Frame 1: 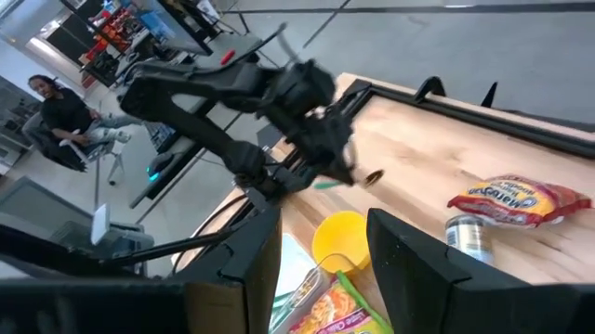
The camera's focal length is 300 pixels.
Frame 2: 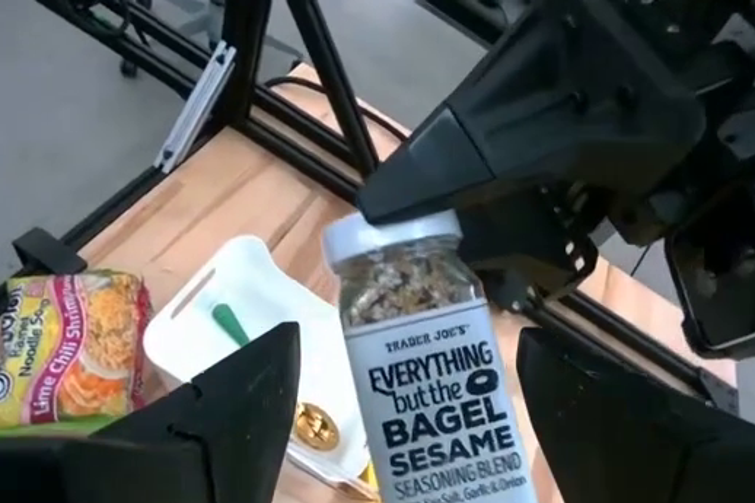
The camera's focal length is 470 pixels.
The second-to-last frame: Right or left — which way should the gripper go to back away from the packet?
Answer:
left
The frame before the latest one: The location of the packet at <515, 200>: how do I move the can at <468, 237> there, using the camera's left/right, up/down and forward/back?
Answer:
2.3 inches right, 2.1 inches up, 0.6 inches back
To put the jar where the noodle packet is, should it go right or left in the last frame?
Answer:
left
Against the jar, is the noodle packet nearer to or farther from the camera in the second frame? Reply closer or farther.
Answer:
farther
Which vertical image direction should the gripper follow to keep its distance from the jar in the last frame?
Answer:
up
